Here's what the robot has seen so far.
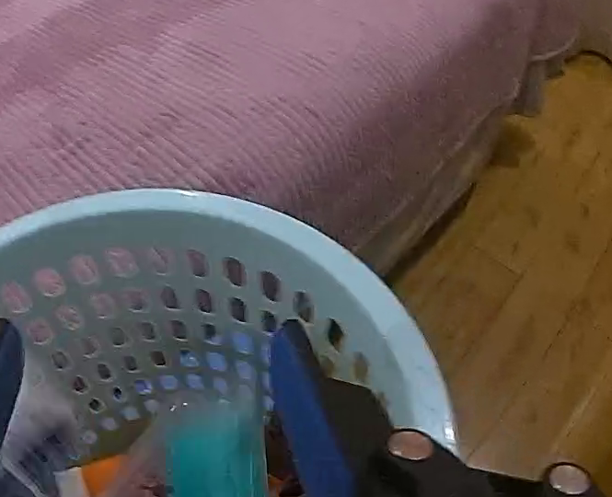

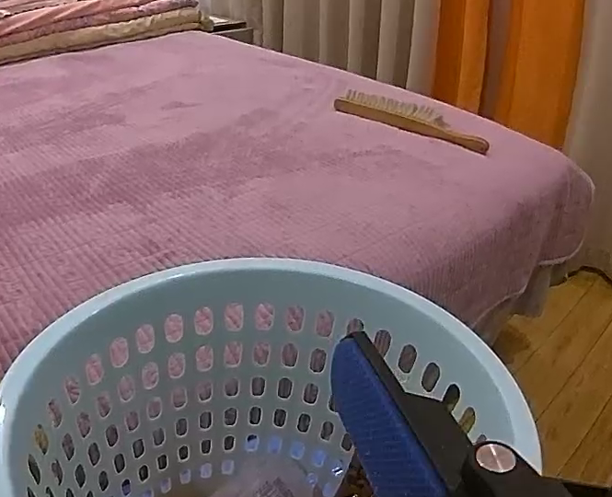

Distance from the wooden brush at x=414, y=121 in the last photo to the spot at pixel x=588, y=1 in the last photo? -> 83.0 cm
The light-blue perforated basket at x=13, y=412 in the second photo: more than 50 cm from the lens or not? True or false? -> false
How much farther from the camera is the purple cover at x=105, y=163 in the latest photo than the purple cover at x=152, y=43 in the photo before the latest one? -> 20.7 cm
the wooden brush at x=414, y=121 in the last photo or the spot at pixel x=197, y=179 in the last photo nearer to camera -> the spot at pixel x=197, y=179 in the last photo
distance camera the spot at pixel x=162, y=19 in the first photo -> 69.9 cm
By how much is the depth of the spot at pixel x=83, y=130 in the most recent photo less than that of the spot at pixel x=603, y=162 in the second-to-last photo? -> 22.9 cm
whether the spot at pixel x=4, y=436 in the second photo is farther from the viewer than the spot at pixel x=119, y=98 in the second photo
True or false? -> false
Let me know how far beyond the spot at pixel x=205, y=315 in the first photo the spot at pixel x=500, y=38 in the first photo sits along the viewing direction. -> 47.9 cm
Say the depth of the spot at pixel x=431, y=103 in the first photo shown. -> 68.8 cm
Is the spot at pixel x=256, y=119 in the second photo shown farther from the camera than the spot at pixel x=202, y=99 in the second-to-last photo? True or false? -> true
